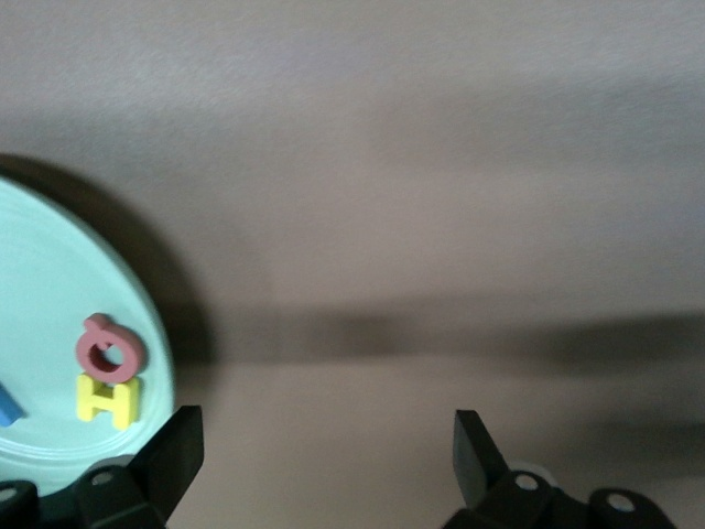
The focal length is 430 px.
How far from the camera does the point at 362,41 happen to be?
17.0cm

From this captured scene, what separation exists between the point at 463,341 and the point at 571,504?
0.370 ft

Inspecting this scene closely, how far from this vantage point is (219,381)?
23.5 centimetres

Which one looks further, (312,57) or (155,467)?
(312,57)

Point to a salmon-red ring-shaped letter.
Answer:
[110,346]

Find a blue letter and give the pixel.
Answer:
(8, 407)

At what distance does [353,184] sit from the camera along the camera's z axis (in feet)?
0.625

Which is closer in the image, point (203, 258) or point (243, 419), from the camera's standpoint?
point (203, 258)

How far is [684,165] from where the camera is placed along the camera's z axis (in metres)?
0.177

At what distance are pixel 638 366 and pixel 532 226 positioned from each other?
9.5 cm

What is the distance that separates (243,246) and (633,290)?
0.185m

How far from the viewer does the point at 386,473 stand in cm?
25.0

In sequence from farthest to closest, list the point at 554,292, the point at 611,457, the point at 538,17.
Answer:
the point at 611,457, the point at 554,292, the point at 538,17

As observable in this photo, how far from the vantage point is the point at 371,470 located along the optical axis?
0.819 feet

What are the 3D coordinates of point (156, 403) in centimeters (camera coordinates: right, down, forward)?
(-10.8, 7.3, 23.1)

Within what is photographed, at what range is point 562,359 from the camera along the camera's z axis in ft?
0.703

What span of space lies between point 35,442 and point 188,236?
17.2cm

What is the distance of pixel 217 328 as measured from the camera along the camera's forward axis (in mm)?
222

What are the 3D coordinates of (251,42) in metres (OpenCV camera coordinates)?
(-0.042, -0.092, 0.173)
